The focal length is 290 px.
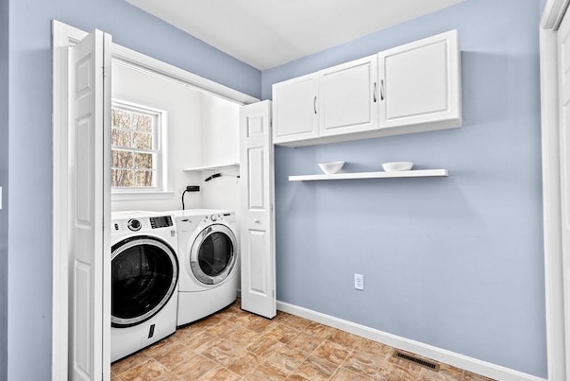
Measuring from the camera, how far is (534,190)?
5.70ft

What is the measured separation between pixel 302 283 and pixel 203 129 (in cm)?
232

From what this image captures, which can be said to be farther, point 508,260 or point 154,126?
point 154,126

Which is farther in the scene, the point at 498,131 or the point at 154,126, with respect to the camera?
the point at 154,126

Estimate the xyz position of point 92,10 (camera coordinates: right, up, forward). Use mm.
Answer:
(-1210, 1125, 1835)

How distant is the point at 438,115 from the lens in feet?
5.92

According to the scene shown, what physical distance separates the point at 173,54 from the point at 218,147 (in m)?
1.45

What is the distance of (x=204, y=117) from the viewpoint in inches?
150

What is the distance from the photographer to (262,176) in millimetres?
2840

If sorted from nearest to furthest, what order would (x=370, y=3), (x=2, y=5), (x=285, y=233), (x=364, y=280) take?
(x=2, y=5)
(x=370, y=3)
(x=364, y=280)
(x=285, y=233)

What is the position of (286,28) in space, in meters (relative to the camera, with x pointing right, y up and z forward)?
(0.01, 1.30, 2.33)

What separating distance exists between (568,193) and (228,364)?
7.45 feet

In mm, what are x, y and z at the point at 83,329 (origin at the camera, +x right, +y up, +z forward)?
(-1053, -725, 1548)

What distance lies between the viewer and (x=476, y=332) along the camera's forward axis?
1.94 m

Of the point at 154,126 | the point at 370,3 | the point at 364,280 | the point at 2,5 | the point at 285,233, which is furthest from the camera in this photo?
the point at 154,126

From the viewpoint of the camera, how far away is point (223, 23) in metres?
2.25

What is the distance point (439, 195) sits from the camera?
2.06 m

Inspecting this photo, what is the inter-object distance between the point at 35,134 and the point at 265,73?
6.98 feet

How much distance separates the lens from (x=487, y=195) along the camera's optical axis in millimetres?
1888

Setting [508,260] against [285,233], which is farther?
[285,233]

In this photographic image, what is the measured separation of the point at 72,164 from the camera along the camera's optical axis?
1687 mm

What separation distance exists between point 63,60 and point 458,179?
8.41 feet

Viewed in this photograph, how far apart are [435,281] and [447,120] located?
3.73 feet
